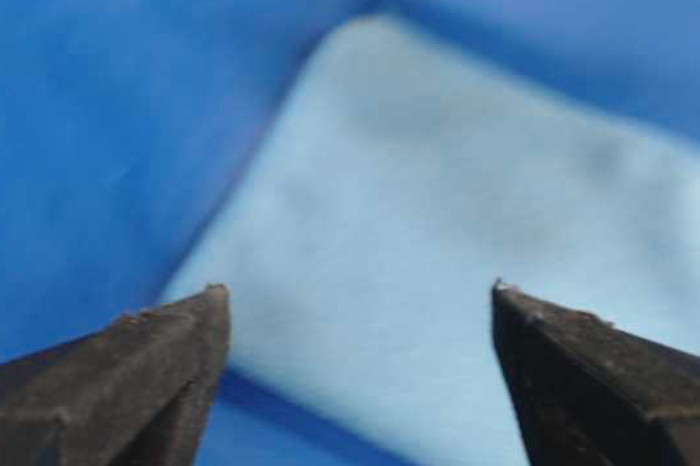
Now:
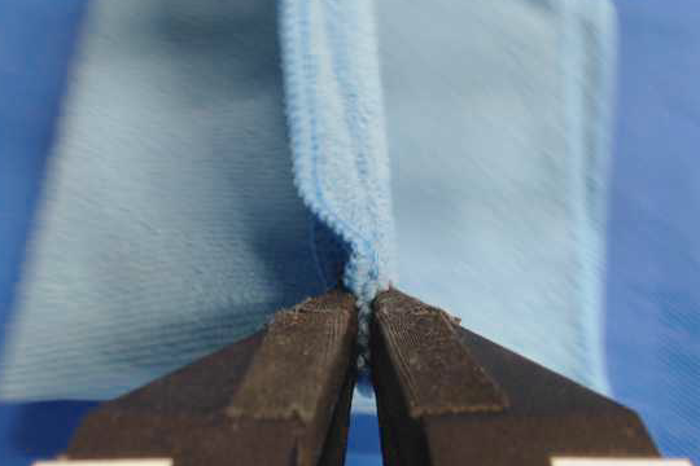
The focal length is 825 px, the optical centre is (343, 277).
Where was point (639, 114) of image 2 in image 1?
out of view
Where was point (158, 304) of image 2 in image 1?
hidden
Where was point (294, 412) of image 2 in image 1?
on the gripper
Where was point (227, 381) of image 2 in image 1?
on the gripper
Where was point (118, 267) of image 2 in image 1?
hidden
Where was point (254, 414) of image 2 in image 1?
on the gripper
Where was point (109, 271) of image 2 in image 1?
hidden
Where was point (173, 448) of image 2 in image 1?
on the gripper
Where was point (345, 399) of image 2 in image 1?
on the gripper
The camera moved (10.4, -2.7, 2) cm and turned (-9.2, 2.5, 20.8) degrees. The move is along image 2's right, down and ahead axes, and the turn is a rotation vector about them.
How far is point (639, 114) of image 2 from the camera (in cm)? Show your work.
Same point in image 1: out of view, so can't triangulate
Estimated depth ≈ 25.0 cm
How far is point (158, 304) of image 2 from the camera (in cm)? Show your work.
Same point in image 1: hidden, so can't triangulate
Estimated depth ≈ 20.4 cm
